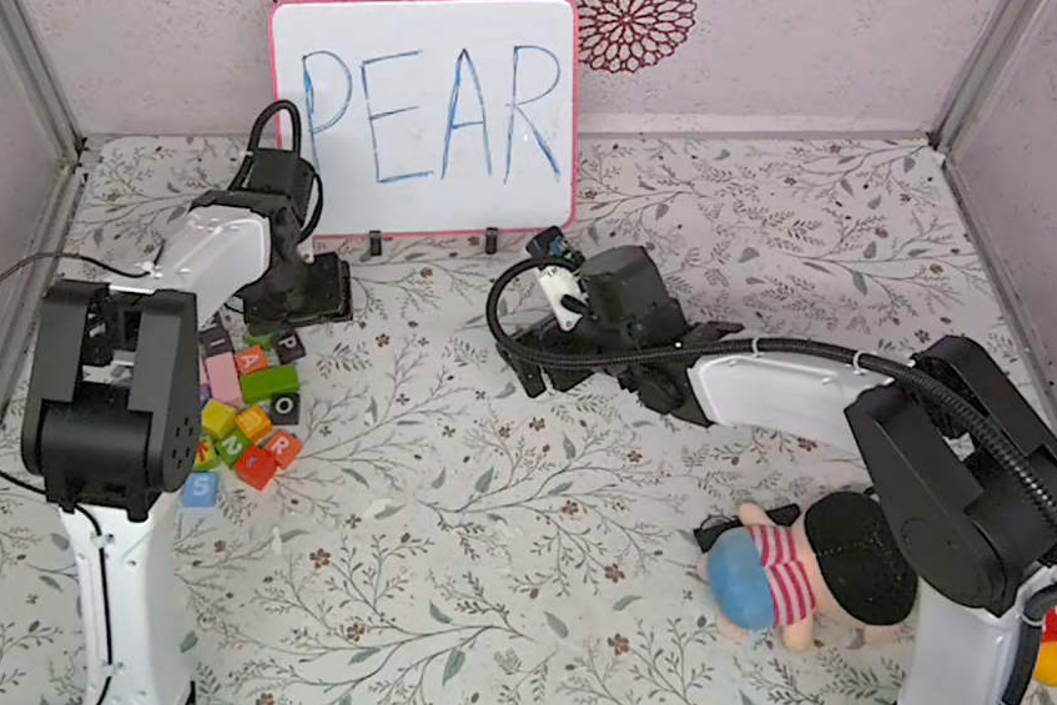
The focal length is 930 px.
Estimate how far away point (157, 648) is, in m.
0.640
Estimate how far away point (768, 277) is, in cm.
110.5
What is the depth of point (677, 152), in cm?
123.2
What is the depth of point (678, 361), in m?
0.719
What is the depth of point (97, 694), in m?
0.633
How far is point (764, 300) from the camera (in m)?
1.077
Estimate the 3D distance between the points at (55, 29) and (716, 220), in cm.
85.3
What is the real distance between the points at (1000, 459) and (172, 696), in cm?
56.5
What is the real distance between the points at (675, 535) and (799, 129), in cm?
63.1
